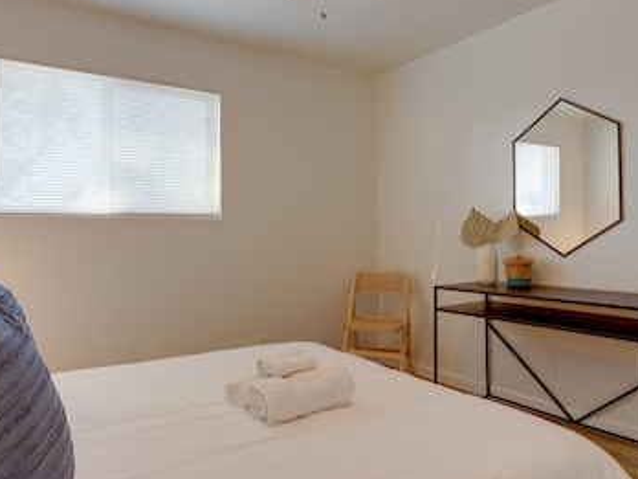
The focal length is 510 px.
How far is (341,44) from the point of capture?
3.57m

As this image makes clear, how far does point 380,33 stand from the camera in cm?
338

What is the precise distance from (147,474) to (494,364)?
274 cm

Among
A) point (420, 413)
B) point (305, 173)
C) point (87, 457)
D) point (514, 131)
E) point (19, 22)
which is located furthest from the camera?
point (305, 173)

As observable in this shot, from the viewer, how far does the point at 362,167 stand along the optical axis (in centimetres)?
420

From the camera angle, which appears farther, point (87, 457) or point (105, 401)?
point (105, 401)

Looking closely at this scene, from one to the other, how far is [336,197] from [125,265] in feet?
5.59

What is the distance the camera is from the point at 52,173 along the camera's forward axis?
9.42ft

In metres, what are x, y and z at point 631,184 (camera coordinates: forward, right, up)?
(2.73, 1.63, 0.29)

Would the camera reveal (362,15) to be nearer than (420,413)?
No

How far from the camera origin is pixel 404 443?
4.34ft

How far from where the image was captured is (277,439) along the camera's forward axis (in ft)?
4.43

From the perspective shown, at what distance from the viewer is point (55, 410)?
3.23ft

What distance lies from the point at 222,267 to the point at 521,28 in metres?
2.46

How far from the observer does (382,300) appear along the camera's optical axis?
4.22 m

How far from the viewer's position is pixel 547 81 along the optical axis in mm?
3073

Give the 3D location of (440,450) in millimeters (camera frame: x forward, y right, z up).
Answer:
(1281, 293, -510)

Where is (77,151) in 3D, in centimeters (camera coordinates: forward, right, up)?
(295, -144, 53)

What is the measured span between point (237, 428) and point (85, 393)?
0.59 metres

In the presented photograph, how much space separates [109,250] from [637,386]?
2.99m

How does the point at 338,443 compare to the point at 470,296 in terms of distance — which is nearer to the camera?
the point at 338,443

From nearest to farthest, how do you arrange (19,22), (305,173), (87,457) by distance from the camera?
1. (87,457)
2. (19,22)
3. (305,173)

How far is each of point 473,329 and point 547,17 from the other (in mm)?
2020
